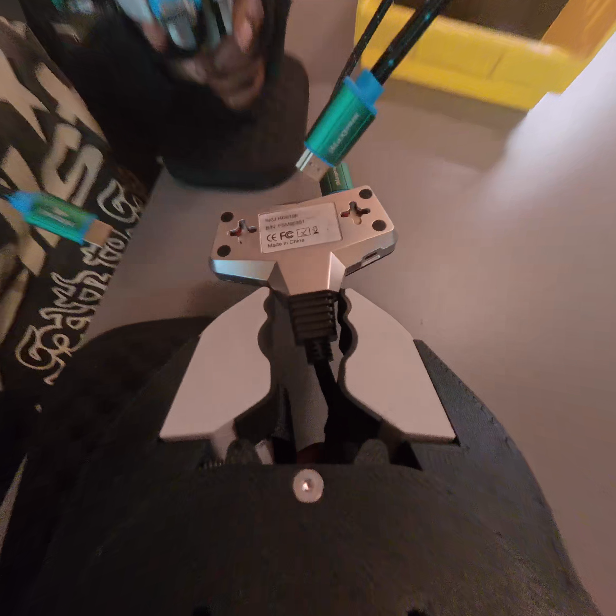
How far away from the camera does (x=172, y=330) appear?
0.159 metres

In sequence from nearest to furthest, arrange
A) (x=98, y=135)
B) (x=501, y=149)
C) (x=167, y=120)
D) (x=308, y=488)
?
(x=308, y=488) < (x=98, y=135) < (x=167, y=120) < (x=501, y=149)

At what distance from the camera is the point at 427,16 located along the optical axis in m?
0.097

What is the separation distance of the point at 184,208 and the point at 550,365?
294mm

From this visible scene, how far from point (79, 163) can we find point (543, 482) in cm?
38.2

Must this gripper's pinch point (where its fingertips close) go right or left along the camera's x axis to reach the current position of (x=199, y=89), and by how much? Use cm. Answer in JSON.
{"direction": "left", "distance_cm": 9.4}

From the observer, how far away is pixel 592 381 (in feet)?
0.552

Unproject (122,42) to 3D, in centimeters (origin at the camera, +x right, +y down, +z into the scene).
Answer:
(-15.1, -21.6, 21.0)

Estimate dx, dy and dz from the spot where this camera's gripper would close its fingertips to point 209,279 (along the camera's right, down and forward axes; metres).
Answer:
(-0.073, -0.013, 0.047)

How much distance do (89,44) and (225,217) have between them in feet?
0.768

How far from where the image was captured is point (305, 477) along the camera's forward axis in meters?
0.052

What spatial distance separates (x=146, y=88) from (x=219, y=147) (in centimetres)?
8.6

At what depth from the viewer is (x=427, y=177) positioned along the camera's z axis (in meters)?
0.235

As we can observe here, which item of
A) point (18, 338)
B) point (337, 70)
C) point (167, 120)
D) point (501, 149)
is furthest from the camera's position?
point (337, 70)

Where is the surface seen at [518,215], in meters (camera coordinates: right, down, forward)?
(0.179, -0.078, 0.220)

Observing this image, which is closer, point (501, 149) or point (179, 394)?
point (179, 394)

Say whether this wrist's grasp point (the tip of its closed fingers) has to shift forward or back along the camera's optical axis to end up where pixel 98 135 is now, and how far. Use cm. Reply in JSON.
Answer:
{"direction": "forward", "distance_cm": 6.2}

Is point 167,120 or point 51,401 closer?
point 51,401

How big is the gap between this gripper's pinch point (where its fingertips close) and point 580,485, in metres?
0.189

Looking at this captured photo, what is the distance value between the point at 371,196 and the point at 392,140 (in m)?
0.163

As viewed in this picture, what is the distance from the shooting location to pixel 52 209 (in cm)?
17.9

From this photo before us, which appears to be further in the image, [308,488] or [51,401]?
[51,401]

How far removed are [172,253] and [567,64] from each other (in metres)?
0.363

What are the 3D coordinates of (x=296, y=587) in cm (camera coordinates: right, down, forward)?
(-0.2, 4.2, 3.8)

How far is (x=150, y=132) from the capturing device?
0.234 meters

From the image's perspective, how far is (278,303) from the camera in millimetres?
185

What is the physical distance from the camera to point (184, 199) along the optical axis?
21.9 centimetres
